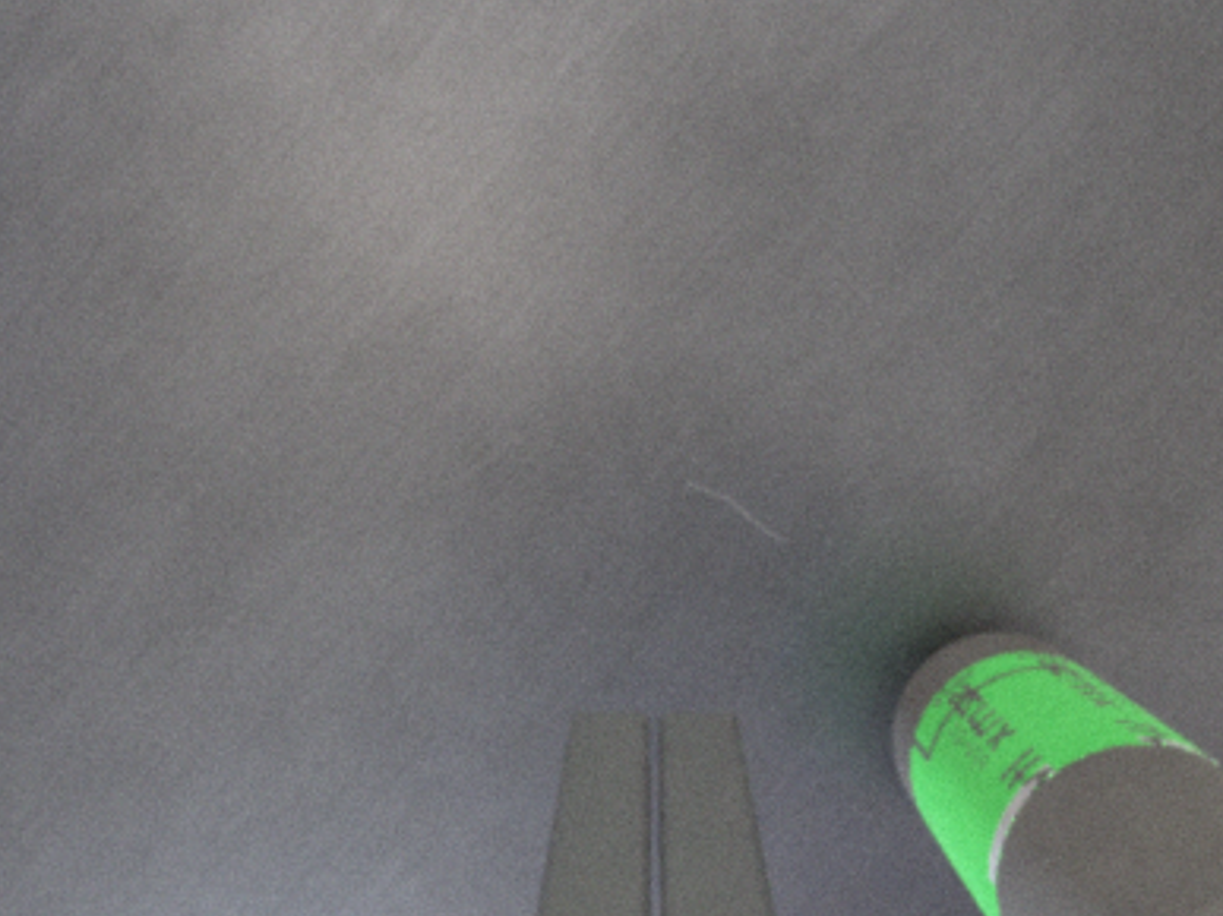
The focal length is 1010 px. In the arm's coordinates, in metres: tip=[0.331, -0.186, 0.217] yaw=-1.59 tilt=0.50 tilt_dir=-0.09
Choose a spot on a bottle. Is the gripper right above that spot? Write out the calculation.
Bottle: pixel (1158, 901)
Where the gripper would land: (632, 524)
Error right in the image ≈ 0.073 m
Error up in the image ≈ -0.038 m
Image right, in the arm's axes = (cos(yaw), sin(yaw)) = (cos(-1.59), sin(-1.59)) = (-0.019, -1.000)
Image up, in the arm's axes = (-sin(yaw), cos(yaw)) = (1.000, -0.019)
Move = error right · image right + error up · image up = 0.073 · (-0.019, -1.000) + (-0.038) · (1.000, -0.019) = (-0.039, -0.072) m
New position = tip + move = (0.331, -0.186) + (-0.039, -0.072) = (0.292, -0.258) m
Distance to move = √((-0.039)² + (-0.072)²) = 0.082 m
Lined up (within 0.02 m)? 0.082 ≥ 0.02, so no
